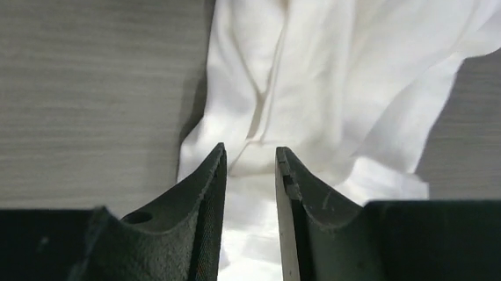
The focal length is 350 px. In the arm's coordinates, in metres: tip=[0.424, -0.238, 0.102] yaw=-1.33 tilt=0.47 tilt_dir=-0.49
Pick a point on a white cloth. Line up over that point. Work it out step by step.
White cloth: at (357, 1)
Spot straight below the gripper: (217, 85)
Error right in the image ≈ 0.081 m
Error up in the image ≈ 0.045 m
Image right, in the arm's axes = (cos(yaw), sin(yaw)) = (cos(-1.33), sin(-1.33)) = (0.238, -0.971)
Image up, in the arm's axes = (-sin(yaw), cos(yaw)) = (0.971, 0.238)
Move = error right × image right + error up × image up = 0.081 × (0.238, -0.971) + 0.045 × (0.971, 0.238) = (0.063, -0.068) m
Target = tip + move = (0.424, -0.238) + (0.063, -0.068) = (0.487, -0.306) m
Distance to move = √(0.063² + (-0.068)²) = 0.093 m
Lined up before moving (within 0.02 m)? 0.093 ≥ 0.02, so no
